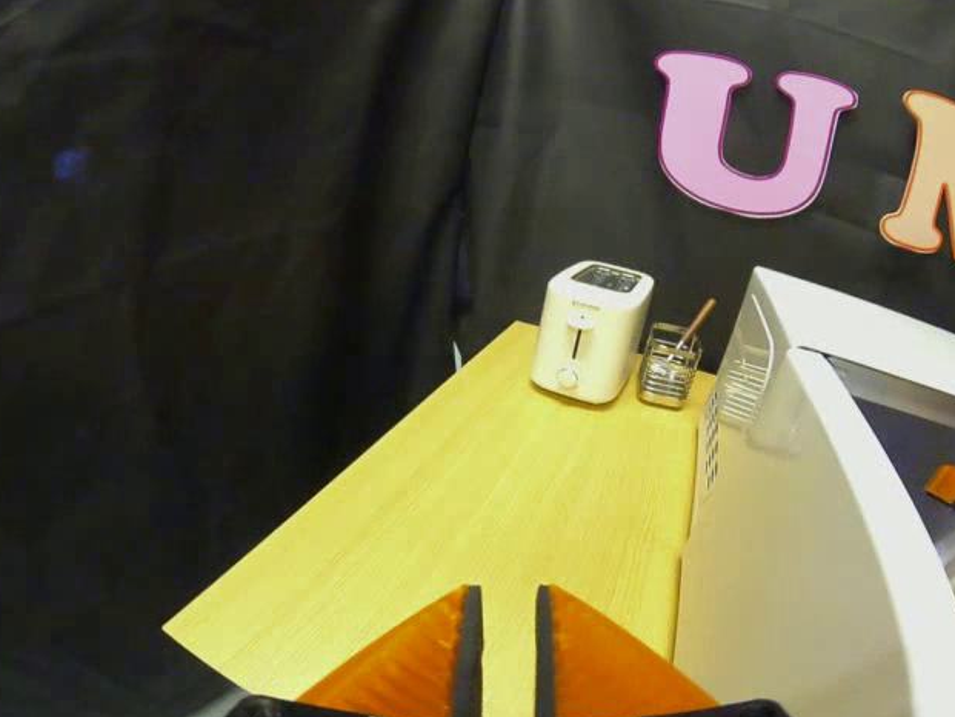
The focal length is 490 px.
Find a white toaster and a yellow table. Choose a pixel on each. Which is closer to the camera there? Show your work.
White toaster: at (591, 330), depth ~ 60.0 cm
Yellow table: at (489, 508), depth ~ 44.5 cm
Compare the depths: 44.5 < 60.0
Answer: yellow table
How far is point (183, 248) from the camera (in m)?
0.392
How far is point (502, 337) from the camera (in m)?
0.795
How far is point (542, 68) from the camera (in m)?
0.702
